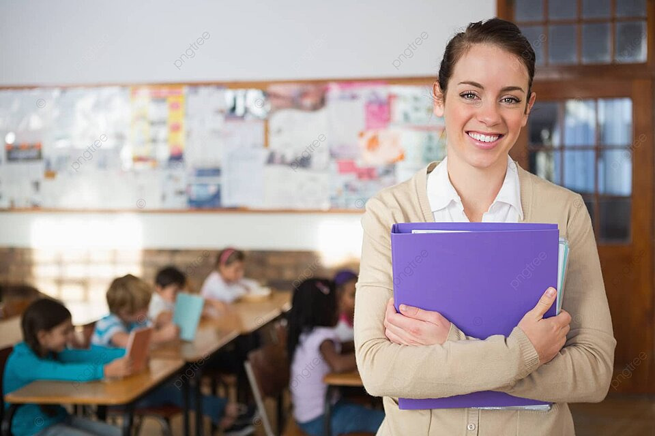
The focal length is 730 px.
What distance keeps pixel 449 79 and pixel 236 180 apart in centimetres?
429

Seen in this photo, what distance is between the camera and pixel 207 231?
5.51 m

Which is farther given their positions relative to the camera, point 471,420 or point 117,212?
point 117,212

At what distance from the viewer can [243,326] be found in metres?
4.06

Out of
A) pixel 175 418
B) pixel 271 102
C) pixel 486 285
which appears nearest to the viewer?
pixel 486 285

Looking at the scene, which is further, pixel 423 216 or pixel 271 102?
pixel 271 102

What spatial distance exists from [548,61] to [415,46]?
93cm

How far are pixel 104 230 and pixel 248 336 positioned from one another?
185 centimetres

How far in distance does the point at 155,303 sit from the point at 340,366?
5.23ft

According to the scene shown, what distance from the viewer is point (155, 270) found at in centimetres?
555

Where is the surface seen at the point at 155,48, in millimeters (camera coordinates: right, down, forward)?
(-1296, -1280, 5527)

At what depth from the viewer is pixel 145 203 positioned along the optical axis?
5566 mm

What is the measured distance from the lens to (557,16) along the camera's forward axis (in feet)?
16.5

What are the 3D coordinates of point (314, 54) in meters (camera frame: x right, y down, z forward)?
(-0.10, -1.19, 5.34)

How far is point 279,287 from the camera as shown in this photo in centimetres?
541

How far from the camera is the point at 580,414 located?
4551 millimetres

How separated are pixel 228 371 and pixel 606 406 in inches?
97.6

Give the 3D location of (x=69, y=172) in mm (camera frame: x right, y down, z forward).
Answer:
(-1990, -356, 5656)

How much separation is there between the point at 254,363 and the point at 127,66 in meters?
3.21

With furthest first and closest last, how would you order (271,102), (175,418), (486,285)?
(271,102) → (175,418) → (486,285)

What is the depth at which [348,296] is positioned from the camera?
13.3 ft

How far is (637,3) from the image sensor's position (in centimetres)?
501

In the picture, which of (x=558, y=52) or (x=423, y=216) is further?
(x=558, y=52)
